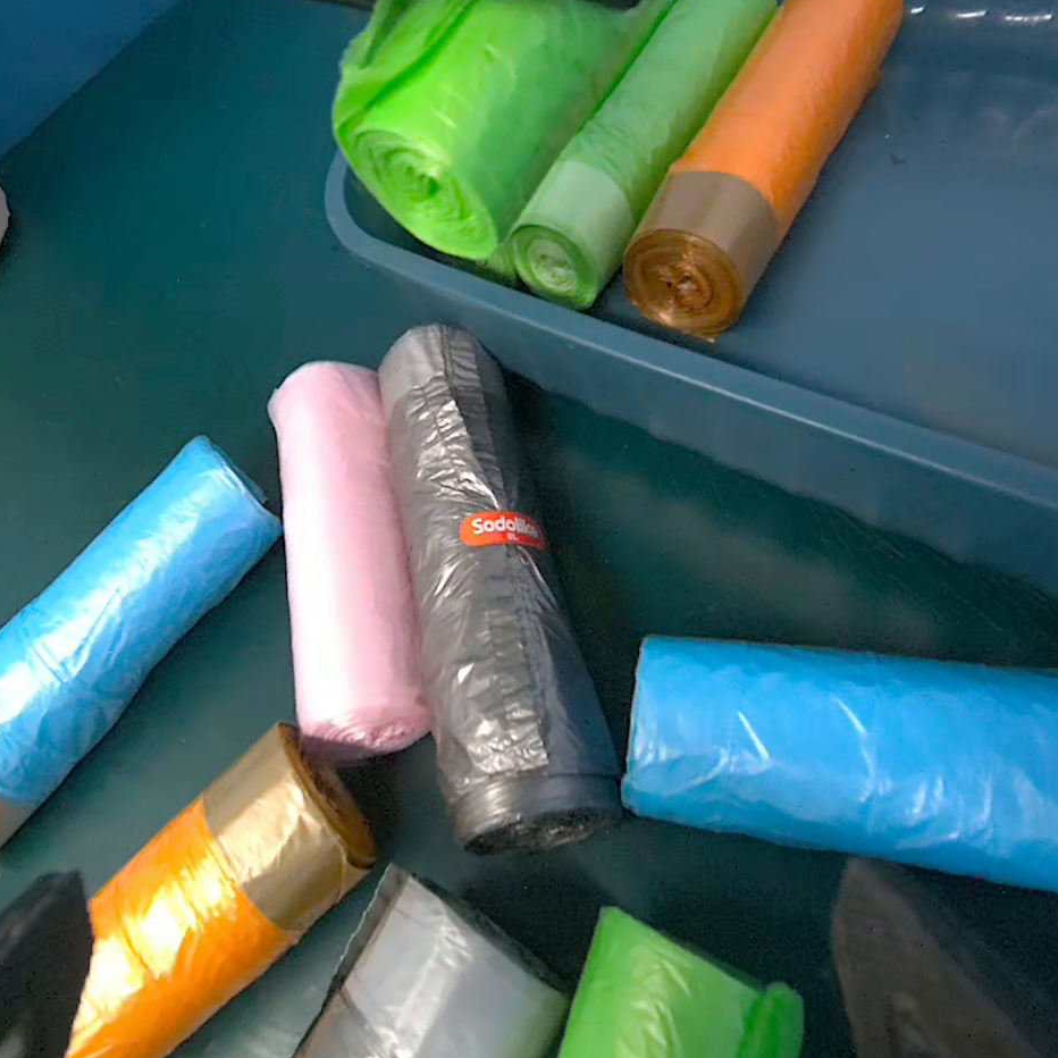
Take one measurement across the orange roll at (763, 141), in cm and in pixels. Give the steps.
Physical size ≈ 4.1 cm
Opposite edges: (713, 112), (818, 173)
Size in the image = √((818 - 713)² + (173 - 112)²) = 121 px
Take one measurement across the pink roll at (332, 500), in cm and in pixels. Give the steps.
Physical size ≈ 13.3 cm
Opposite edges: (314, 364), (368, 755)
Size in the image = √((368 - 314)² + (755 - 364)²) = 395 px
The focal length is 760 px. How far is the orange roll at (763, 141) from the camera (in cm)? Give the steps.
Depth = focal length × physical size / size in the image = 760 × 4.1 / 121 = 25.8 cm
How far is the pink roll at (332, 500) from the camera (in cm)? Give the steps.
Depth = focal length × physical size / size in the image = 760 × 13.3 / 395 = 25.6 cm
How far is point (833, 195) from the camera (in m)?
0.293
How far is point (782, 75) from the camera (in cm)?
26.9
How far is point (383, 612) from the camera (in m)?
0.234
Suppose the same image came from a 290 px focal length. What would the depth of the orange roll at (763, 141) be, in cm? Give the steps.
Depth = focal length × physical size / size in the image = 290 × 4.1 / 121 = 9.8 cm
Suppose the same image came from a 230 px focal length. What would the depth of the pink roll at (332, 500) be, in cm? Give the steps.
Depth = focal length × physical size / size in the image = 230 × 13.3 / 395 = 7.7 cm
